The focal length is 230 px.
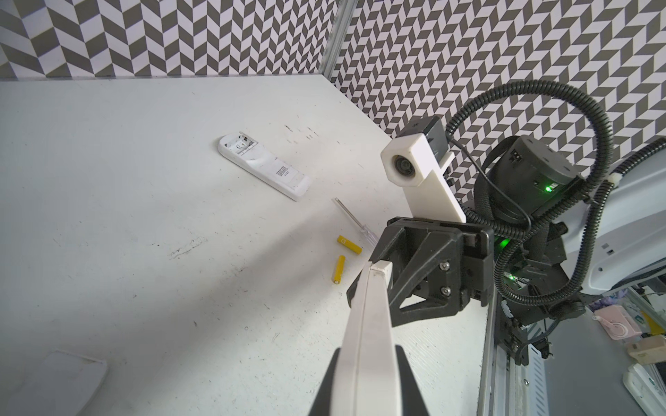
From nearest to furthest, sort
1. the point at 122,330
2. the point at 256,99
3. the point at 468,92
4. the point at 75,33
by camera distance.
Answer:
the point at 122,330 → the point at 75,33 → the point at 256,99 → the point at 468,92

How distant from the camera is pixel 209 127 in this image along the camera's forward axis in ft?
1.281

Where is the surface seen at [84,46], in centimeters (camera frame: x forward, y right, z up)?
(32.0, -36.9, 22.7)

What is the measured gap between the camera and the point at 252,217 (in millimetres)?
330

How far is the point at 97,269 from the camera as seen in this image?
0.727 feet

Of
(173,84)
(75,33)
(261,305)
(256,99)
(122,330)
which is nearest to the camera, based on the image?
(122,330)

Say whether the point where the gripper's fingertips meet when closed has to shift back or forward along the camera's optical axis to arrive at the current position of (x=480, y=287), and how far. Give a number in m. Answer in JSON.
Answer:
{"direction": "forward", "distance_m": 0.089}

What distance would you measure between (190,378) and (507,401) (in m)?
0.426

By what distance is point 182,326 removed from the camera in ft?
0.744

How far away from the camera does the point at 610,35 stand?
0.474 meters

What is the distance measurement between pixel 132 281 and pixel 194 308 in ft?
0.201

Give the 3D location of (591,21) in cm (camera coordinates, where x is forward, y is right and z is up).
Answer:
(47.7, 47.3, 39.4)

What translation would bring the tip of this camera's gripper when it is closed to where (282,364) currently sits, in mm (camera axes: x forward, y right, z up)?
(155, -79, -87)

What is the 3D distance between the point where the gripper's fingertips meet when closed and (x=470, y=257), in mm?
127

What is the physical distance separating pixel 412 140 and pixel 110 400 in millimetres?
299

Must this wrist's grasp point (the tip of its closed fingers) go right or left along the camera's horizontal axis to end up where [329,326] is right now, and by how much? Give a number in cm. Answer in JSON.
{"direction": "left", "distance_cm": 3.5}

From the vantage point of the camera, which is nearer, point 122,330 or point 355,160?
point 122,330

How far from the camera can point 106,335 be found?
0.655ft

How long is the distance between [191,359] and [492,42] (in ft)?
2.596

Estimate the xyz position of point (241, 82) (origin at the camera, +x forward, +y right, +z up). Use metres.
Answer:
(0.502, -0.247, 0.290)

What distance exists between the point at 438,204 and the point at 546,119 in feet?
1.954

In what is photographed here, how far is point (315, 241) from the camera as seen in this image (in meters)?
0.361

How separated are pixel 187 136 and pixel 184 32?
18.5 centimetres

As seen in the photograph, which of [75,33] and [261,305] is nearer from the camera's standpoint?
[261,305]

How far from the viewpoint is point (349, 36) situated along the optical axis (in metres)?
0.703

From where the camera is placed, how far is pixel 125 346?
0.660 feet

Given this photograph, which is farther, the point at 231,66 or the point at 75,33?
the point at 231,66
